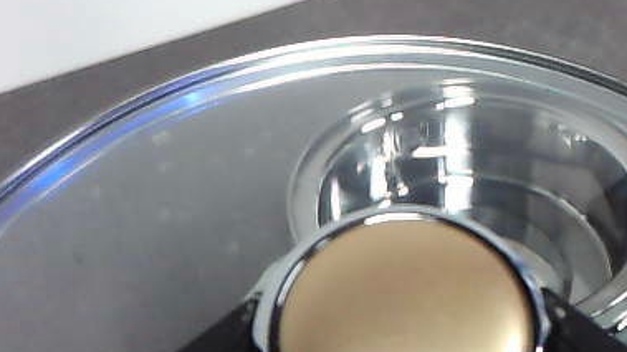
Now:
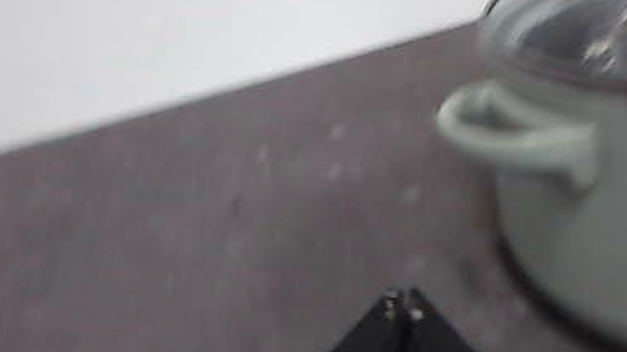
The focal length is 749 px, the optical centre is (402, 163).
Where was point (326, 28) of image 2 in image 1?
[138, 22]
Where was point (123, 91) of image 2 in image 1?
out of view
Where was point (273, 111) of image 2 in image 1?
hidden
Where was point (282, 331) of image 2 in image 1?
out of view
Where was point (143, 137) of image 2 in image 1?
out of view
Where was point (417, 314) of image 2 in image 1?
on the gripper
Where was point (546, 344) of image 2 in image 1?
out of view
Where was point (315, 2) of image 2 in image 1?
out of view
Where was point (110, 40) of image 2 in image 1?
out of view
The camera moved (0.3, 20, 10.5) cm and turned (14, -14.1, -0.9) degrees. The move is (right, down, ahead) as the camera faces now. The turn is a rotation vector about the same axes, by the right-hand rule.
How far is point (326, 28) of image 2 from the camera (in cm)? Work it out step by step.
In image 1: (138, 22)
Lens distortion: small
Without the rotation = (138, 22) rotated by (-14, 14.1, 0.9) degrees = (336, 208)
Disparity in y = 208 - 28 = 180 px
Pixels from centre = 208 - 163 = 45 px
Depth = (focal length * move down - pixels from centre * move ahead) / disparity = (749 * 20 - 45 * 10.5) / 180 = (14980 - 472.5) / 180 = 14507.5 / 180 = 80.6 cm
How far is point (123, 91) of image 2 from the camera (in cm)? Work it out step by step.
In image 1: out of view, so can't triangulate
Depth ~ 77.6 cm
